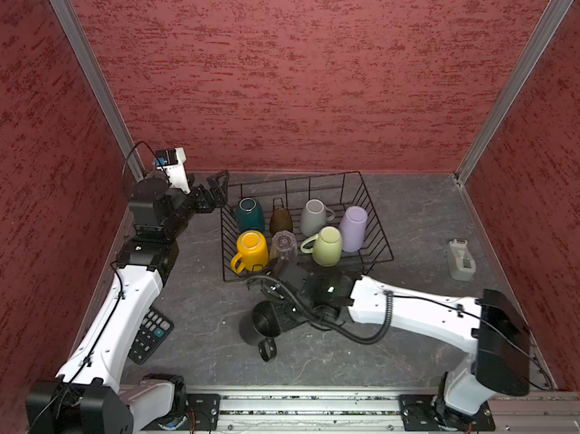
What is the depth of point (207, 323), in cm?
88.6
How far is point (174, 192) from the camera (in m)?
0.566
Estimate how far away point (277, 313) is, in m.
0.683
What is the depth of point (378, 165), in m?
1.258
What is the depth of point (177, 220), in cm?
62.9
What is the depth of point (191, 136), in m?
1.142
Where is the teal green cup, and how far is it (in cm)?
(249, 214), 95.1 cm
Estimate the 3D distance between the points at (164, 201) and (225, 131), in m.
0.612
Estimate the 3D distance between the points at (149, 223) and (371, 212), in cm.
64.9
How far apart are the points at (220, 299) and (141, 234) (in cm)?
41.1
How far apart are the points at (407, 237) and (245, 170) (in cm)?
62.4
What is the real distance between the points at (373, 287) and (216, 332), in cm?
50.4
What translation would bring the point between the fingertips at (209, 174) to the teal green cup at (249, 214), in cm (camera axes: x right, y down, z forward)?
6.8, 9.5, 19.2
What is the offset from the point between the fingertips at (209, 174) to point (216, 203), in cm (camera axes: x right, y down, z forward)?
2.8, 6.6, -6.5
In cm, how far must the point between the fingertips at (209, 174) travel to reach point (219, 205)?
10.0
